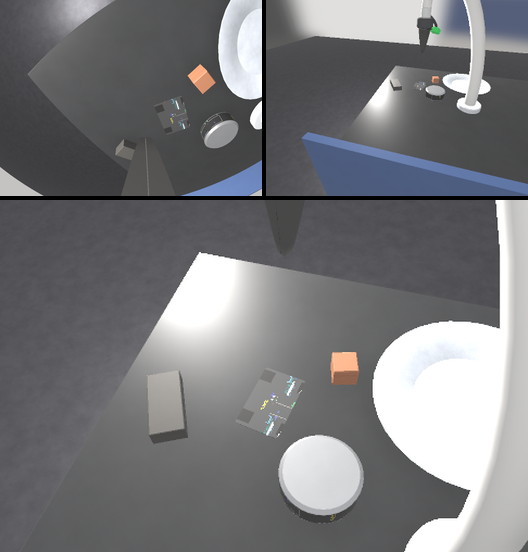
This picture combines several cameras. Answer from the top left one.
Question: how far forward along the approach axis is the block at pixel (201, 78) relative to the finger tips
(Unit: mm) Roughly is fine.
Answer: Approx. 104mm.

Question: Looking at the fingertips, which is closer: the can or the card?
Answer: The card.

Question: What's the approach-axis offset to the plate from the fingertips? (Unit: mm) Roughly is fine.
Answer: The plate: 131mm.

